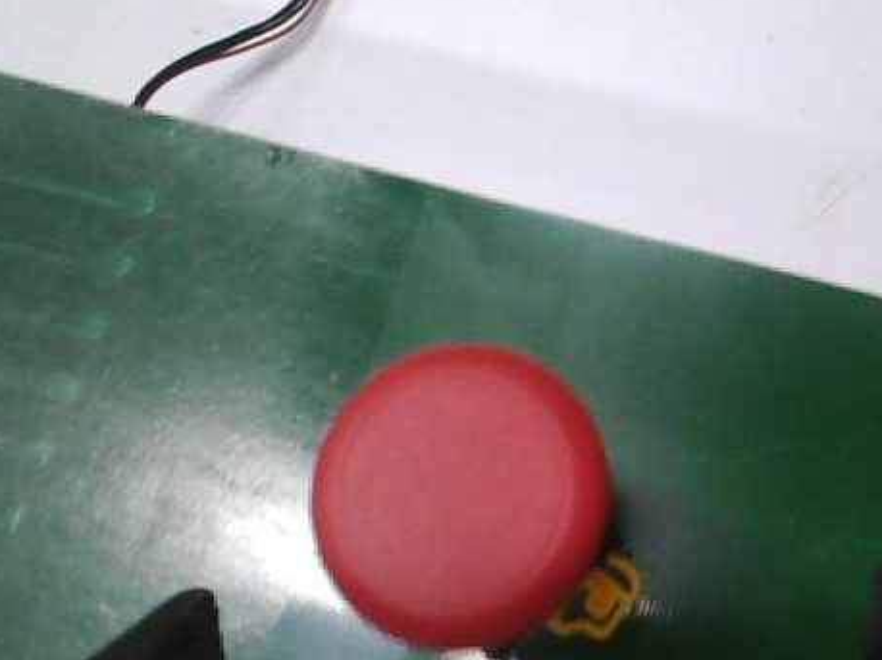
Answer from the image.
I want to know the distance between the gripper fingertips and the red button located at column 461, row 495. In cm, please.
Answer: Around 2.4 cm to the red button located at column 461, row 495.
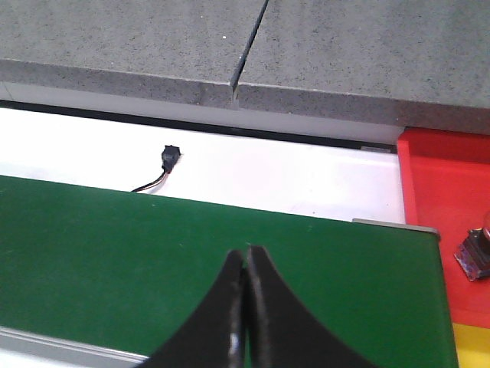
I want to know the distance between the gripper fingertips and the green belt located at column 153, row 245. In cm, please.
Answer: Around 24.7 cm to the green belt located at column 153, row 245.
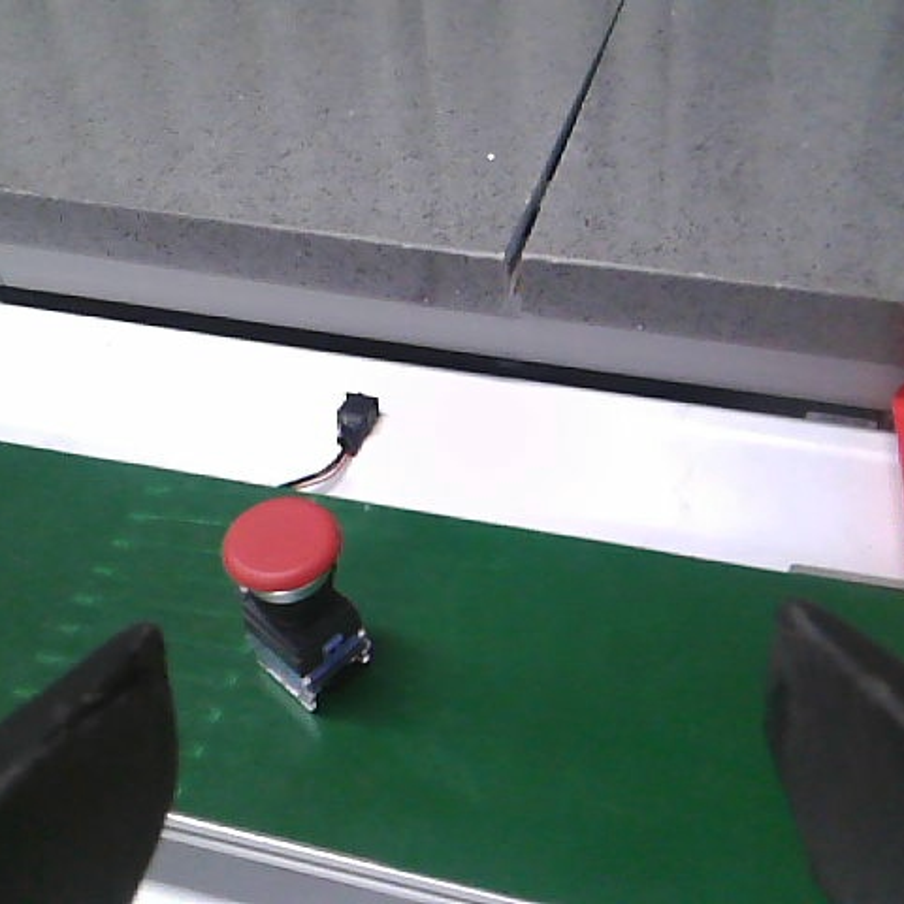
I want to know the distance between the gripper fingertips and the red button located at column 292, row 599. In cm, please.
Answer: Around 18.7 cm to the red button located at column 292, row 599.
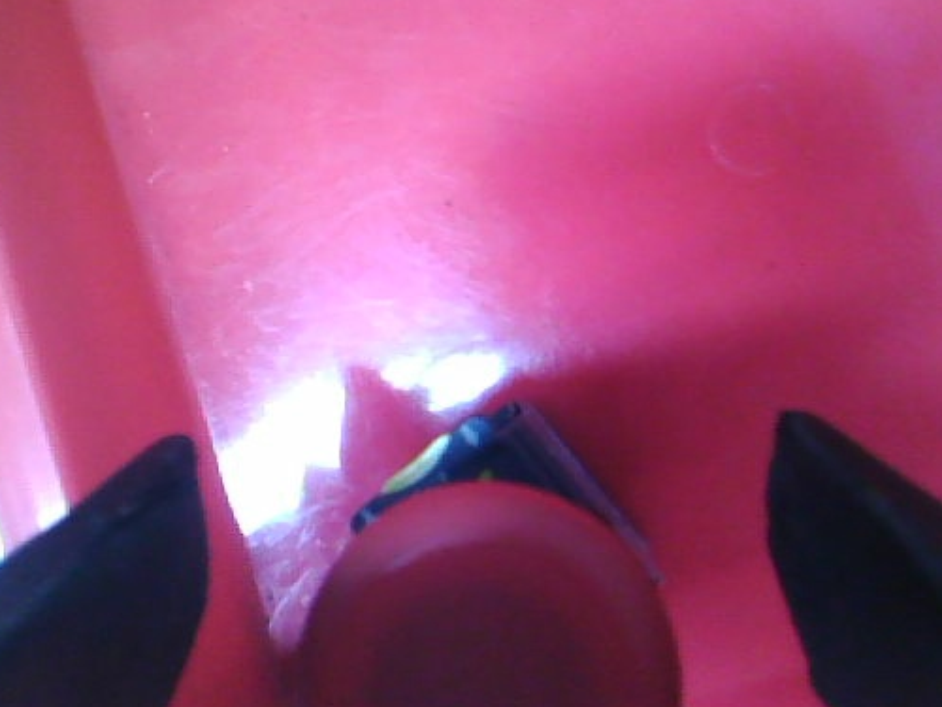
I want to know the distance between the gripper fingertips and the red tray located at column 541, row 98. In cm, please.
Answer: Around 8.0 cm to the red tray.
